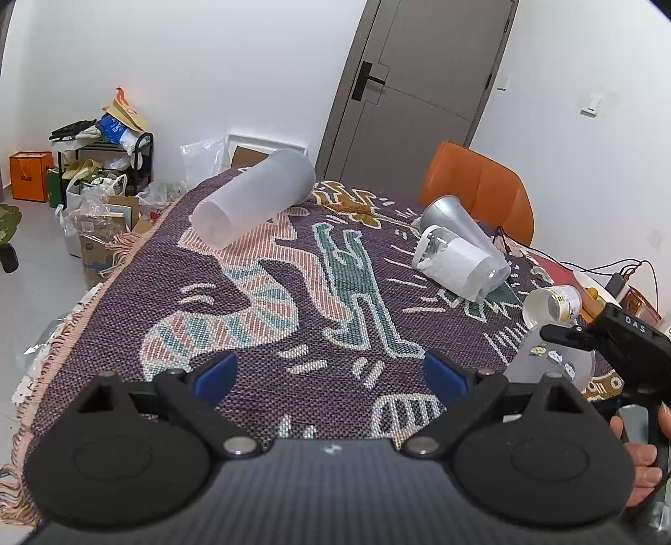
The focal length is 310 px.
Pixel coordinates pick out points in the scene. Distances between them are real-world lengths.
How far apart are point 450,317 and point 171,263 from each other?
305mm

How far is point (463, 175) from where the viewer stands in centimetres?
88.1

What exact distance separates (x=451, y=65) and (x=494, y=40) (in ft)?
1.29

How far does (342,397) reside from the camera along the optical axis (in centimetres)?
21.8

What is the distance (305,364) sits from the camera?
0.760 ft

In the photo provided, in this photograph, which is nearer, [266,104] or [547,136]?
[547,136]

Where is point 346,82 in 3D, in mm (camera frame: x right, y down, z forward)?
(74, -1081, 1459)

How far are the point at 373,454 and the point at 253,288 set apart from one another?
245 millimetres

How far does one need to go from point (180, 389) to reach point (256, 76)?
177.7 cm

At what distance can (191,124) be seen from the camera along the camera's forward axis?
4.892 ft

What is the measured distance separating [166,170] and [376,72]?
134.7 centimetres

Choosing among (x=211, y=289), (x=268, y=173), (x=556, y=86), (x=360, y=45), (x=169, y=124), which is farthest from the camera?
(x=169, y=124)

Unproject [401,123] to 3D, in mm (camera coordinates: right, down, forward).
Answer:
(398, -914, 1626)

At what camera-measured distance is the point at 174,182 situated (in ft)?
5.34

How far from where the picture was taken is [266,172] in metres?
0.36

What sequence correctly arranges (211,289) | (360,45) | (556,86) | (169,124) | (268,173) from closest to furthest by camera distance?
(211,289) < (268,173) < (556,86) < (360,45) < (169,124)

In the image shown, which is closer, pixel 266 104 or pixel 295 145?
pixel 266 104

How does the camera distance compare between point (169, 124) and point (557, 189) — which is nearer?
point (557, 189)

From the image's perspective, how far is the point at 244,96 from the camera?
4.772 feet

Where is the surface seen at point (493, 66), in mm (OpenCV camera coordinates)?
(996, -1326, 1408)

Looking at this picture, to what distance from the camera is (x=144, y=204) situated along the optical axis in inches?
54.77

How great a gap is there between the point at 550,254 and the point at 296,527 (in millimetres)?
1396

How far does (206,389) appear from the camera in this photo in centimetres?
10.4
